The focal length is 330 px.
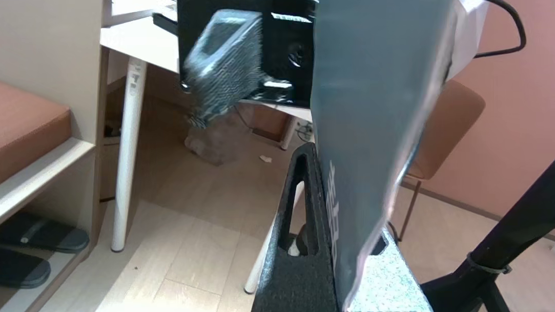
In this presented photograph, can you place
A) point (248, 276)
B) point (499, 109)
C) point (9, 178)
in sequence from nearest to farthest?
point (9, 178) → point (248, 276) → point (499, 109)

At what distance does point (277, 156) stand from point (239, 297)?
40.50 inches

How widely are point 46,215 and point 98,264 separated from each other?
0.215 m

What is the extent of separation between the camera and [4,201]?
0.650 meters

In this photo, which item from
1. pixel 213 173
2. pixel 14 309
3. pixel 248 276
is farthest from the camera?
pixel 213 173

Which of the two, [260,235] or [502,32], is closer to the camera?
[260,235]

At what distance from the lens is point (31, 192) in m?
0.689

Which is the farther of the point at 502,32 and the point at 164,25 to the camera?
the point at 502,32

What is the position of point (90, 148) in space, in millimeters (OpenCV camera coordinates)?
(-476, -17, 862)

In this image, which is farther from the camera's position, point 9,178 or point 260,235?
point 260,235

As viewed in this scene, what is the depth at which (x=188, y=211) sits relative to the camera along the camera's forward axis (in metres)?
1.392

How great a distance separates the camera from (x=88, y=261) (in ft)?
3.499

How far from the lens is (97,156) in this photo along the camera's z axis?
901 mm

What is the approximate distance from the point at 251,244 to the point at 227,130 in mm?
627

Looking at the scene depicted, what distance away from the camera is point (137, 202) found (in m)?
1.333

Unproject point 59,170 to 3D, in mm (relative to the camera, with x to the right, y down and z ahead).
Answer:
(-494, 33, 765)

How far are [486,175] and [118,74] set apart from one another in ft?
7.274

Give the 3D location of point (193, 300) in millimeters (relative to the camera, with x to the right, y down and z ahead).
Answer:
(-272, 474, 1075)

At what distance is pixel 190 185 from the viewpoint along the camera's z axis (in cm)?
153.0

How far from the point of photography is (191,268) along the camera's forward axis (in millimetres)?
1173

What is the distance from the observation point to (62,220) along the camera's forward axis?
1.025 meters

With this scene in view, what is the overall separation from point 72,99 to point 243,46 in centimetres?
83.5

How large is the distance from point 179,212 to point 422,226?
1.383 meters
